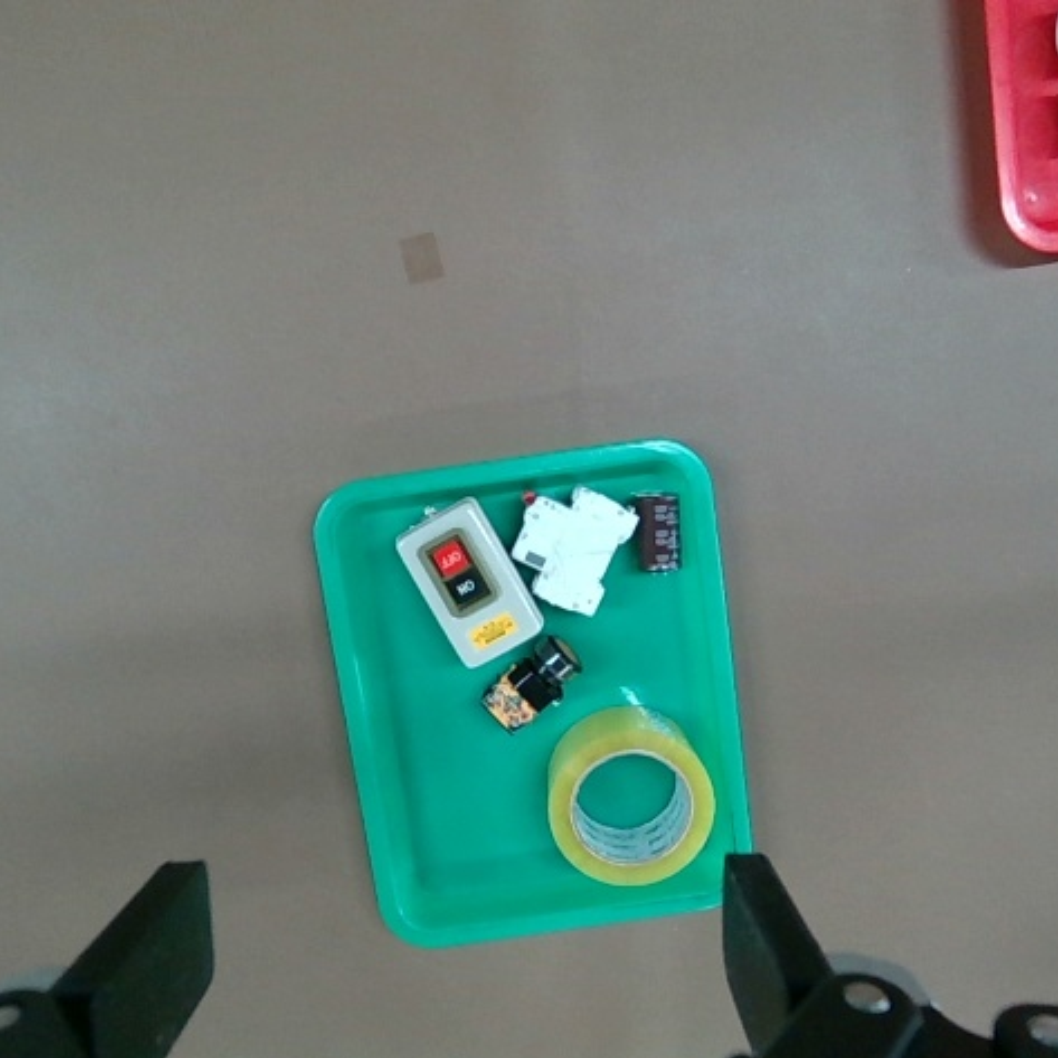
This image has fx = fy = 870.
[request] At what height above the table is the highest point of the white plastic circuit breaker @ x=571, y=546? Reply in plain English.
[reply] Measured up from the table, the highest point of the white plastic circuit breaker @ x=571, y=546 is at 3.2 cm.
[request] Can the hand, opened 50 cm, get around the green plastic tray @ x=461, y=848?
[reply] yep
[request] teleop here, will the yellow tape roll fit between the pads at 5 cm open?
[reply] nope
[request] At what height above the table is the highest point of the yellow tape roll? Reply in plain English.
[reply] The top of the yellow tape roll is 5.0 cm above the table.
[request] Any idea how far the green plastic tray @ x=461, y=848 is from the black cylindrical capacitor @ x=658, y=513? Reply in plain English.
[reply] The green plastic tray @ x=461, y=848 and the black cylindrical capacitor @ x=658, y=513 are 28.1 cm apart.
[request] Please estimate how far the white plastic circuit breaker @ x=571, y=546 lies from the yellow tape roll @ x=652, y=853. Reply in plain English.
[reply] Straight-line distance, the white plastic circuit breaker @ x=571, y=546 to the yellow tape roll @ x=652, y=853: 21.7 cm.
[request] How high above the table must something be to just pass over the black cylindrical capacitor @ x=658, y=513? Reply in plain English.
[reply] Measured up from the table, the highest point of the black cylindrical capacitor @ x=658, y=513 is at 2.4 cm.
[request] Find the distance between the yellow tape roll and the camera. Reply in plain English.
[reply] The z-distance from the camera to the yellow tape roll is 58.8 cm.
